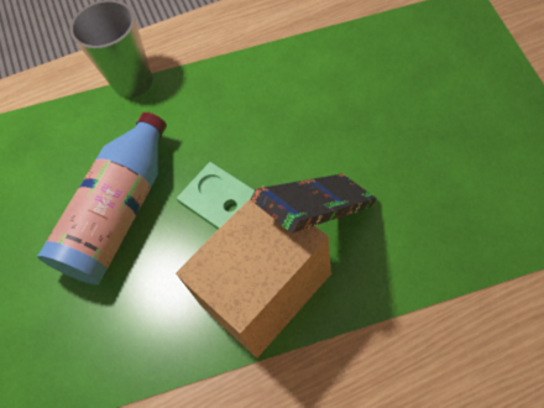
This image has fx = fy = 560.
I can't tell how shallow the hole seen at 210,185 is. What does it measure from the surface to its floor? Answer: About 5 mm.
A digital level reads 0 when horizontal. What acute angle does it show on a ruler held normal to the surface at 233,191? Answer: About 90°.
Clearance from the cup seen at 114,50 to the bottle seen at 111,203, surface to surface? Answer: About 54 mm.
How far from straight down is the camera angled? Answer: About 28°.
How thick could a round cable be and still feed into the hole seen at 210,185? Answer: About 27 mm.
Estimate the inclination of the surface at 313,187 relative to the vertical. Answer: About 42°.
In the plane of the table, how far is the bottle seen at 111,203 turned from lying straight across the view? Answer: About 69°.
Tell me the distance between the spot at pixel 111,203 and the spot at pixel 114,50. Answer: About 166 mm.
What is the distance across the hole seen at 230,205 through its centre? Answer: About 15 mm.
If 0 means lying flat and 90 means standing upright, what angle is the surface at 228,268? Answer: About 0°.
